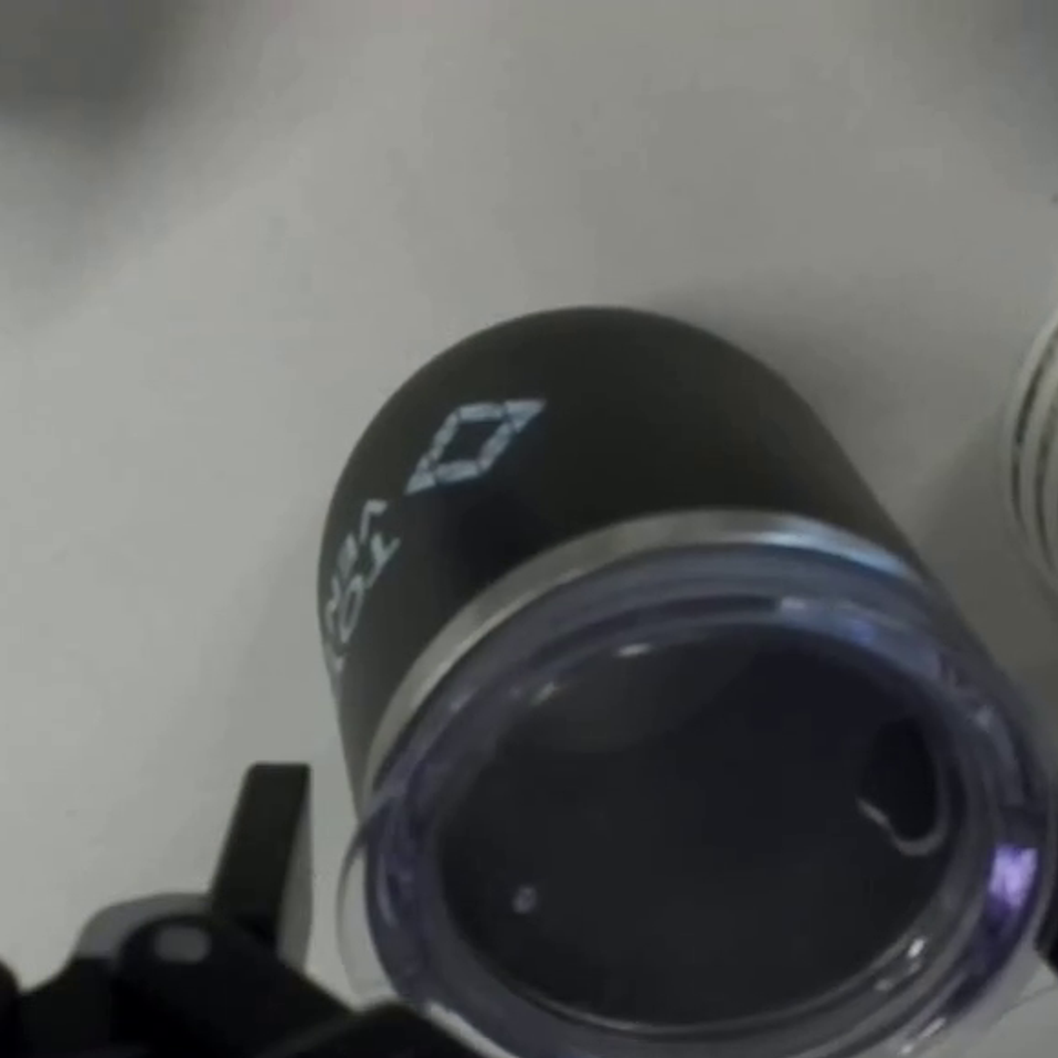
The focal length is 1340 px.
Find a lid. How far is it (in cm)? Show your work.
Position in the image: (706, 865)
Endpoints: (441, 683), (1034, 962)
Apparent span = √((1034 - 441)² + (962 - 683)²) = 655 px
Actual span ≈ 7.7 cm
Distance = focal length × actual span / apparent span = 1340 × 7.7 / 655 = 15.8 cm
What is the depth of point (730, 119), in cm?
22.7
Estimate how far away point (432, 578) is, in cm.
16.3
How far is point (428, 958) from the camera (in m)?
0.161
